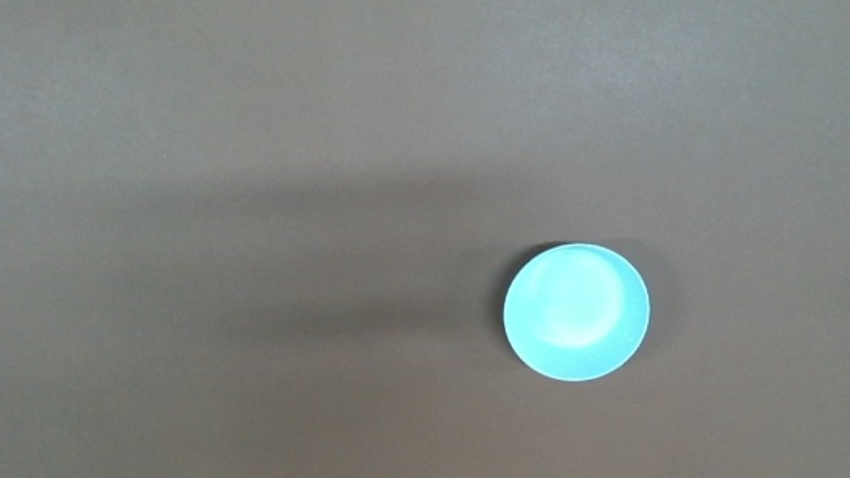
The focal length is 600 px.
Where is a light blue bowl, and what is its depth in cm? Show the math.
Pixel: (577, 308)
Opposite edges: (526, 363), (628, 261)
Apparent size = sqrt((628 - 526)**2 + (363 - 261)**2) = 144 px
Actual size ~ 12.3 cm
Distance from the camera = focal length * actual size / apparent size = 600 * 12.3 / 144 = 51.2 cm
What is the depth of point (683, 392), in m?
0.560
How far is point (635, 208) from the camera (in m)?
0.507
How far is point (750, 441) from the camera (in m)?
0.574
